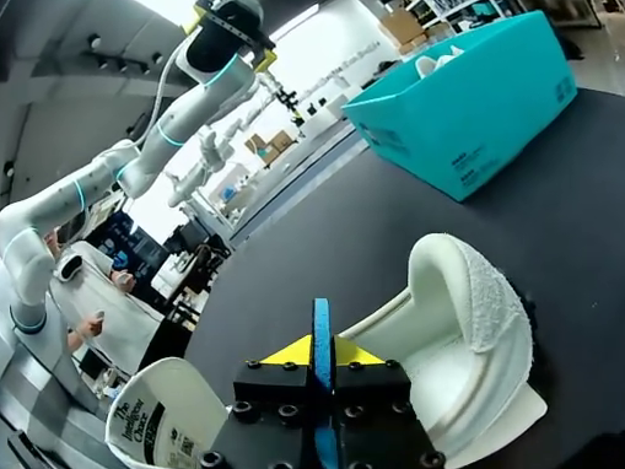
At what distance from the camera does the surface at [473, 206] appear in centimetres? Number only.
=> 24
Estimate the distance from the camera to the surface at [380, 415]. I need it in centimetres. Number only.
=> 6
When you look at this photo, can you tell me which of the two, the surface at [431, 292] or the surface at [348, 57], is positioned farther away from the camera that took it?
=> surface at [348, 57]
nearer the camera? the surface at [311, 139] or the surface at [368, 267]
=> surface at [368, 267]
